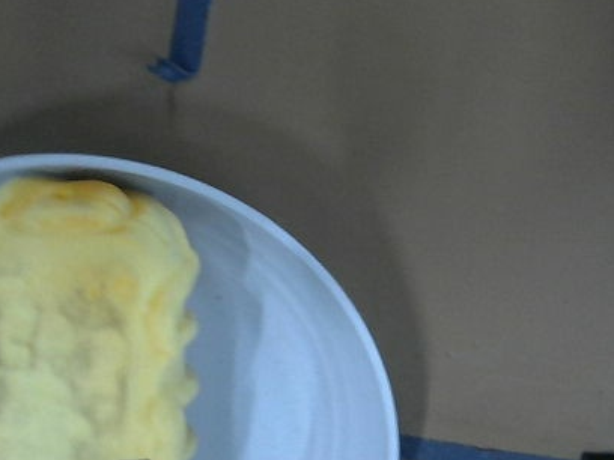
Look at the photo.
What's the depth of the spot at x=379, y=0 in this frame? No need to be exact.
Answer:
214 millimeters
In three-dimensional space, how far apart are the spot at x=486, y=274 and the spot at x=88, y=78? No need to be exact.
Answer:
145 millimeters
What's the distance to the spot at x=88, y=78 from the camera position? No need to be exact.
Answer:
217 millimeters
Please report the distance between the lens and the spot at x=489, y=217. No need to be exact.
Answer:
233 millimeters
